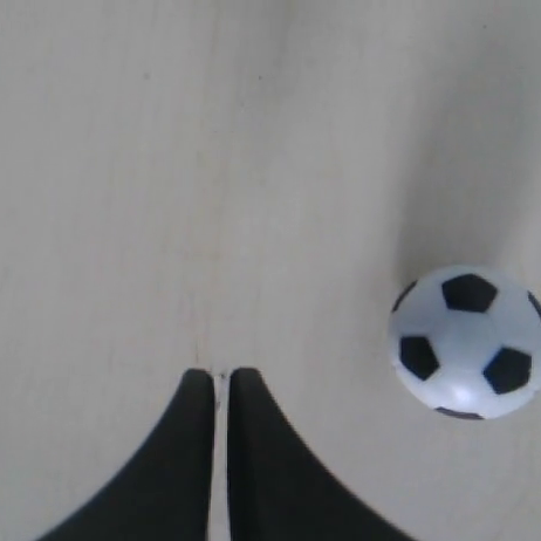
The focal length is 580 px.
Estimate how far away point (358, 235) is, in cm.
14.9
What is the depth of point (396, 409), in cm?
15.6
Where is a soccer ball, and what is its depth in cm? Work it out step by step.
Pixel: (471, 339)
Edge pixels: (470, 267), (470, 418)
Size in pixels = 418 − 267 = 151 px
Real size ≈ 3.3 cm
Distance from the camera = focal length × real size / size in pixels = 580 × 3.3 / 151 = 12.7 cm
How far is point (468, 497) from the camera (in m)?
0.161
